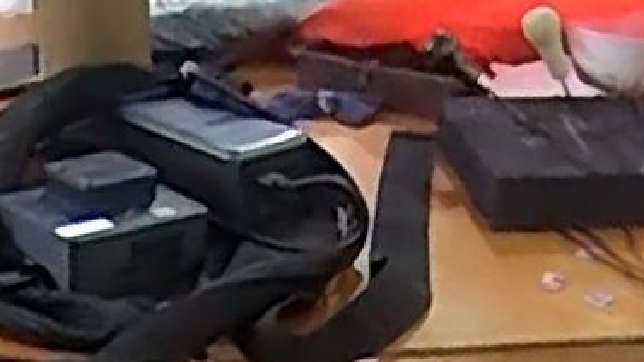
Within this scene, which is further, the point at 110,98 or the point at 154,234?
the point at 110,98

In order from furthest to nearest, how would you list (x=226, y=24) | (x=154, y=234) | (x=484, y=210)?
(x=226, y=24) > (x=484, y=210) > (x=154, y=234)

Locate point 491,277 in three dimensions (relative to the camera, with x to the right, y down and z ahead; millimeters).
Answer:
(85, 49, 622)

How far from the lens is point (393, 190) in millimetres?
729

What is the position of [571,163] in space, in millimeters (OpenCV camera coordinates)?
(135, -10, 666)

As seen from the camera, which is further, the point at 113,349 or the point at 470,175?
the point at 470,175

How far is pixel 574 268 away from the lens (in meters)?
0.61

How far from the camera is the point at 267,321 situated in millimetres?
530

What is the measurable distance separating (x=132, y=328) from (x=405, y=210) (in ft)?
0.70

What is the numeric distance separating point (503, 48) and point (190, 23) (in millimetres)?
232

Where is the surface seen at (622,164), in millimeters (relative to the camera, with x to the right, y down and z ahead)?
(165, -9, 674)

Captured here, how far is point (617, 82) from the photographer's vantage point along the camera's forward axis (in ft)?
2.76

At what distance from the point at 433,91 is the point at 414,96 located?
1.5 cm

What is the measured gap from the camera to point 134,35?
0.80 m

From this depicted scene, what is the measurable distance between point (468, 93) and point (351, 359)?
29.8cm

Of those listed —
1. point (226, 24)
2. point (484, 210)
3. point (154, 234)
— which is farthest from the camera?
point (226, 24)

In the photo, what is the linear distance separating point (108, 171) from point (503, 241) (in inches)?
8.10

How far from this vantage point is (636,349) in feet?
1.80

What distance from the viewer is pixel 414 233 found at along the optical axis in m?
0.68

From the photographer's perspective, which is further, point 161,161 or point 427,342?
point 161,161

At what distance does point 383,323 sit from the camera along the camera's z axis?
55.7 centimetres

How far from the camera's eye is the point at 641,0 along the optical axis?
84.6 cm

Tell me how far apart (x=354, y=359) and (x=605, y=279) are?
0.14m
